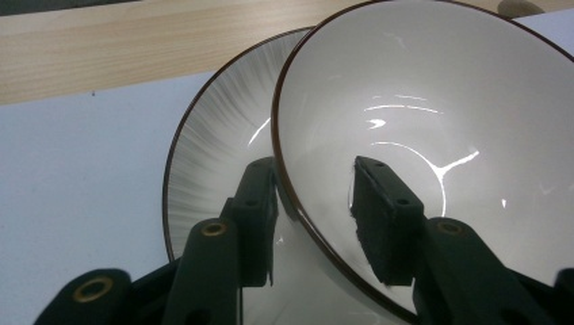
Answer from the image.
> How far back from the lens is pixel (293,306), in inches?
Close to 4.8 inches.
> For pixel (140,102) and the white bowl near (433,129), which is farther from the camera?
That's pixel (140,102).
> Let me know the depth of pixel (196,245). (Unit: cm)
About 6.3 centimetres from the camera.
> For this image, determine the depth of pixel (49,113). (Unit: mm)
It's 156 millimetres away.
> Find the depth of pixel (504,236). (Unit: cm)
I'd estimate 11.0 centimetres.
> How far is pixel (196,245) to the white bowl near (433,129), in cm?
Best guess: 11.5 centimetres.
